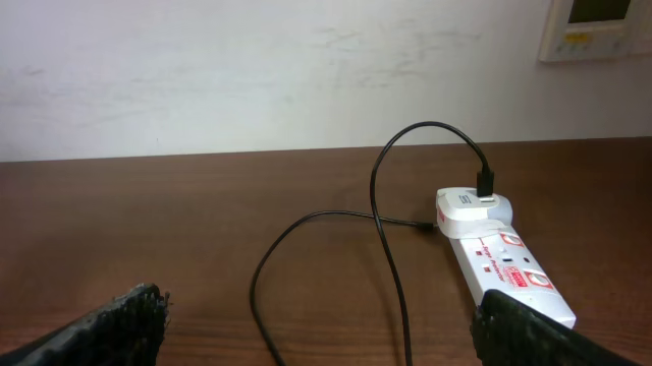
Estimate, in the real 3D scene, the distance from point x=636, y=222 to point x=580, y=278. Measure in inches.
about 5.7 in

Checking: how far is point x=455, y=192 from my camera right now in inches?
about 13.9 in

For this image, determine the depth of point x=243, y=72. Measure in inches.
about 22.5 in

